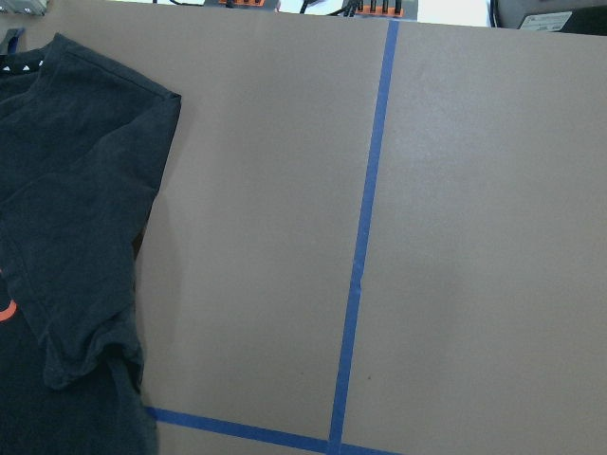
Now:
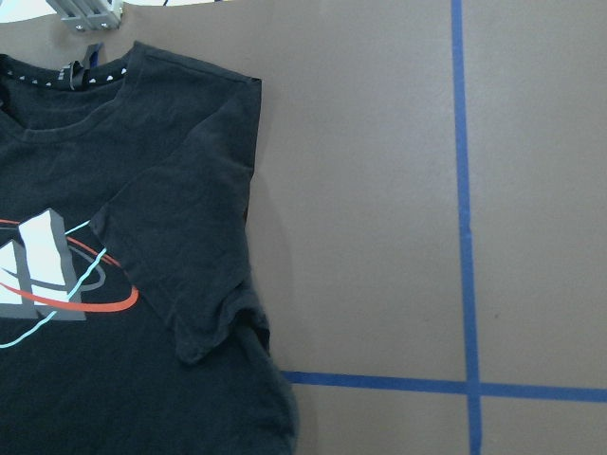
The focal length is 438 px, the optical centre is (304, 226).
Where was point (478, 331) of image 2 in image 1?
[350, 391]
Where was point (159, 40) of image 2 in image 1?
[84, 35]
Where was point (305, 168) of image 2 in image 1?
[210, 197]
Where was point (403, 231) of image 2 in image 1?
[295, 278]
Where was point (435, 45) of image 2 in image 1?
[361, 88]
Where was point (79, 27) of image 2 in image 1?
[0, 8]
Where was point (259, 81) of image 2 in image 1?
[178, 97]
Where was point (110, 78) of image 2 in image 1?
[26, 68]
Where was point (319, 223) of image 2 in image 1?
[213, 257]
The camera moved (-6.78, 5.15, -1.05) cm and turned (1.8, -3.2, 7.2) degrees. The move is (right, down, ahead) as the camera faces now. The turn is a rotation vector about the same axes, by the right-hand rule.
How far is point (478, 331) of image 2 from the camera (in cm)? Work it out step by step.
Match in image 1: (350, 391)
Lens distortion: small
Corrected for the turn = (350, 391) rotated by (-1.8, 3.2, -7.2) degrees = (397, 400)
Shift in x = 397 - 478 = -81 px
Pixels from centre = 397 - 304 = 93 px
Depth = (focal length * move right - pixels from centre * move ahead) / shift = (438 * (-6.78) - 93 * (-1.05)) / (-81) = (-2969.64 - (-97.65)) / (-81) = -2871.99 / (-81) = 35.5 cm
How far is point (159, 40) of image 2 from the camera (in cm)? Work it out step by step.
Match in image 1: (84, 35)
Lens distortion: small
Corrected for the turn = (84, 35) rotated by (-1.8, 3.2, -7.2) degrees = (96, 82)
Shift in x = 96 - 159 = -63 px
Pixels from centre = 96 - 304 = -208 px
Depth = (focal length * move right - pixels from centre * move ahead) / shift = (438 * (-6.78) - (-208) * (-1.05)) / (-63) = (-2969.64 - 218.4) / (-63) = -3188.04 / (-63) = 50.6 cm
